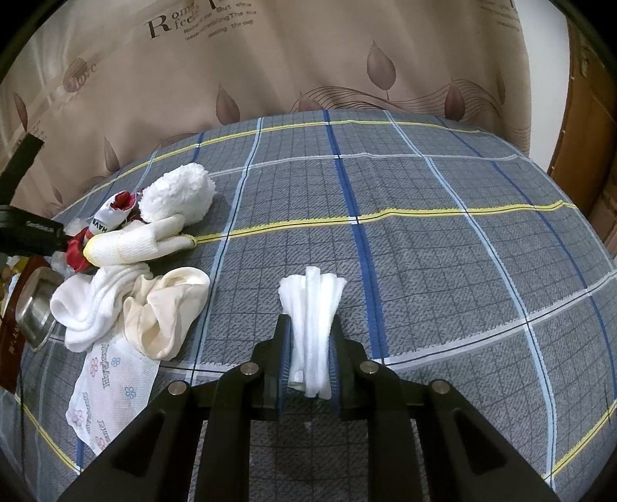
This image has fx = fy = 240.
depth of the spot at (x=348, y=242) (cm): 16.5
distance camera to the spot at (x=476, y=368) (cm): 9.5
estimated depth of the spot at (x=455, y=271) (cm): 13.7
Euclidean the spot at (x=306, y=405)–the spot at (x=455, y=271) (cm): 12.3
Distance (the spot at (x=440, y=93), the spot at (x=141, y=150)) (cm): 58.4
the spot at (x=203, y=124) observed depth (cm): 34.4
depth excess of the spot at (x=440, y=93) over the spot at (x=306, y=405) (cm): 20.3
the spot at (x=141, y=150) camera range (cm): 34.9
